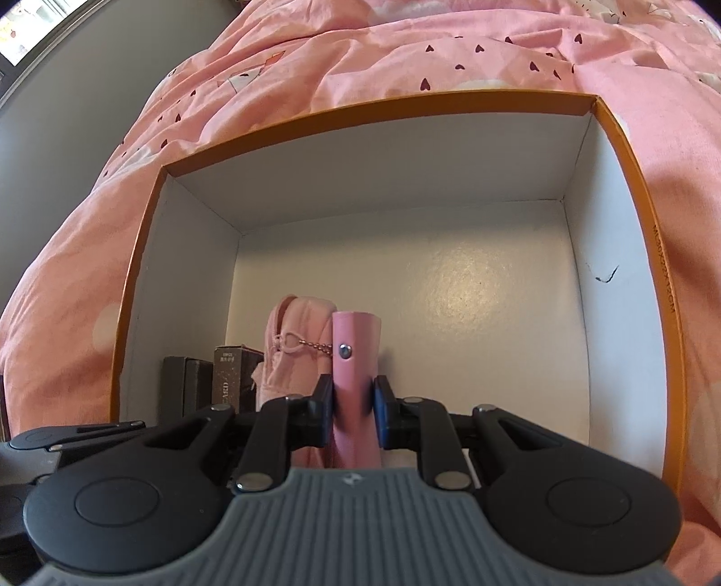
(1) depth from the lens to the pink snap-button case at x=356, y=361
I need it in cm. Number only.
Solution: 13.7
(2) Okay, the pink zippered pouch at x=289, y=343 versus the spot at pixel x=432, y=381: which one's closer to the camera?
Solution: pink zippered pouch at x=289, y=343
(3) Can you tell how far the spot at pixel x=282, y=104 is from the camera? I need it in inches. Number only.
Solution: 12.6
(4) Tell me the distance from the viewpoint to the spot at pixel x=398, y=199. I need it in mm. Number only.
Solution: 252
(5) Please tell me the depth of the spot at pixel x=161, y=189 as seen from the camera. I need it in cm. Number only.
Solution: 20.6
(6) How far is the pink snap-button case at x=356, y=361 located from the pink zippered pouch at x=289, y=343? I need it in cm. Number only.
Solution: 4.5
